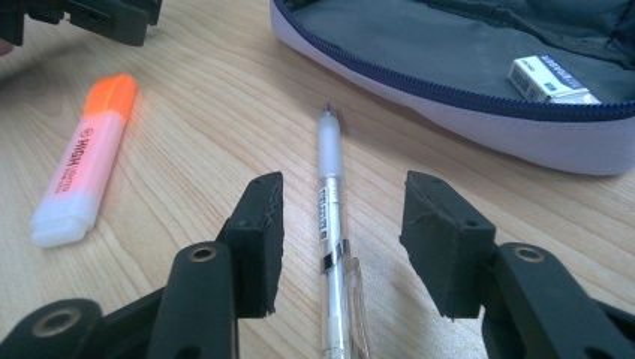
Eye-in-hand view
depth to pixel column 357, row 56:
191 millimetres
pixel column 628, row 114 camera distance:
105 millimetres
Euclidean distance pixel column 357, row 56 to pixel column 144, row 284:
161 millimetres
